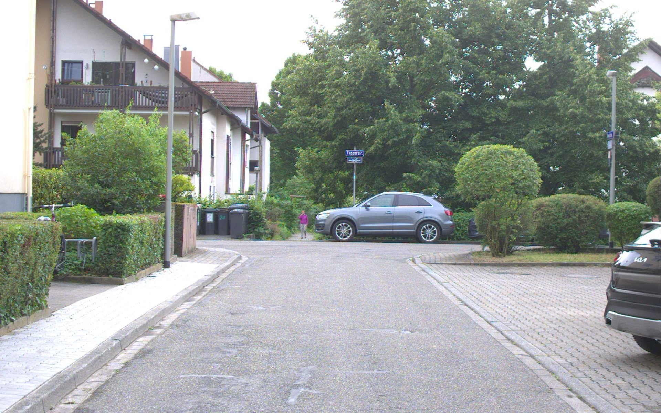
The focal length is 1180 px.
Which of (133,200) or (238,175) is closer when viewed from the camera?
(133,200)

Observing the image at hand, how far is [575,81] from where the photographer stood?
143 ft

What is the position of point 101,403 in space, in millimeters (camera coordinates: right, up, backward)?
(-1650, -1449, -8567)

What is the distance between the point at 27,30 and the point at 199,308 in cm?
915

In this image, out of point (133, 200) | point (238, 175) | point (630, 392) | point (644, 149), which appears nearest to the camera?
point (630, 392)

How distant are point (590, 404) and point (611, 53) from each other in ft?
108

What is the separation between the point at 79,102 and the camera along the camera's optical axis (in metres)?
53.8

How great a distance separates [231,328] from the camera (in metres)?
13.0

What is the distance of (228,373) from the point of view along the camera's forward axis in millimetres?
9611

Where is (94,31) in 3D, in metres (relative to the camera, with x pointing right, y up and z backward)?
(-10.65, 7.74, -53.80)

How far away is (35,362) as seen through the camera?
31.3ft

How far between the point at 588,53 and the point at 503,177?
15857 mm

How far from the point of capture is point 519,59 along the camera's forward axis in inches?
1626

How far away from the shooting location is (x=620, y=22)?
132 ft

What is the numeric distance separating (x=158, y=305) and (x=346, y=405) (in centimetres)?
659

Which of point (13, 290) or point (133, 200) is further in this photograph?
point (133, 200)

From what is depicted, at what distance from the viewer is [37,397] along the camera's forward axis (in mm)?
8231

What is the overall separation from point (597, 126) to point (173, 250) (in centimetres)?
2093

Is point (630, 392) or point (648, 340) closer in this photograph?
point (630, 392)

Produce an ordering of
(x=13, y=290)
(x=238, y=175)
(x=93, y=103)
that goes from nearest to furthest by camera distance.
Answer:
(x=13, y=290)
(x=93, y=103)
(x=238, y=175)

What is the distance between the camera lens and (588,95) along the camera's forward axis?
38844mm

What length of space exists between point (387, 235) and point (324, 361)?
2595cm

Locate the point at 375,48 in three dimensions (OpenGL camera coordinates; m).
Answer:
(1.61, 5.19, -40.07)
